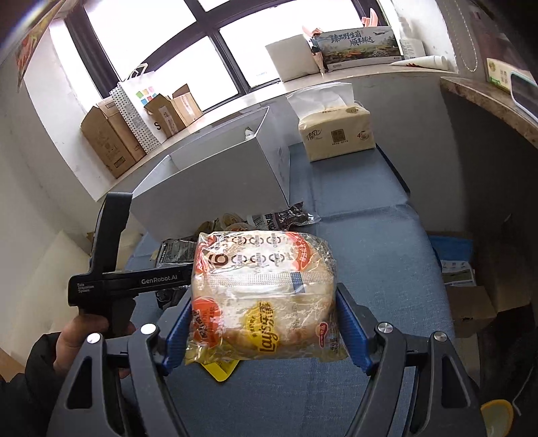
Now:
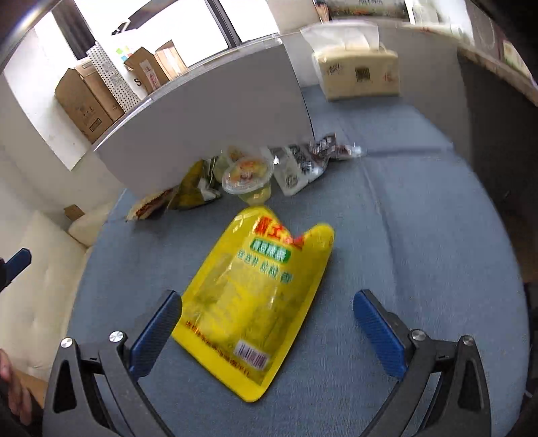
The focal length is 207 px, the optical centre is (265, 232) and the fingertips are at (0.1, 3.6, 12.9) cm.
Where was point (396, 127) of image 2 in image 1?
[359, 189]
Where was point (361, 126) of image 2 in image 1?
[327, 191]
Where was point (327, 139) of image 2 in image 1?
[295, 207]
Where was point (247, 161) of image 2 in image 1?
[235, 227]
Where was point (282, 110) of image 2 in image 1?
[261, 188]
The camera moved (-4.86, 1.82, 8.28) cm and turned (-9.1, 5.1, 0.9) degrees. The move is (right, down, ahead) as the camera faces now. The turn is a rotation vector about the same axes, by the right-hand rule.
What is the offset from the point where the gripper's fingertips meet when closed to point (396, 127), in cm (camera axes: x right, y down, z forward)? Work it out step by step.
In image 1: (359, 189)
Lens distortion: too large to triangulate
Estimated depth ~ 18.5 cm
Right of the camera ~ 15.5 cm
Down from the camera ~ -12.4 cm
Offset = (right, down, depth) - fingertips = (15.5, -12.4, 18.5) - (0.1, 3.6, 12.9) = (15.4, -16.0, 5.6) cm
Between the fingers? no
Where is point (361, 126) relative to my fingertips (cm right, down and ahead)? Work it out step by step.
In image 1: (327, 191)
Lens distortion: too large to triangulate
Estimated depth ~ 20.5 cm
Right of the camera ~ 11.5 cm
Down from the camera ~ -12.8 cm
Offset = (right, down, depth) - fingertips = (11.5, -12.8, 20.5) - (0.1, 3.6, 12.9) = (11.4, -16.4, 7.6) cm
Between the fingers? no
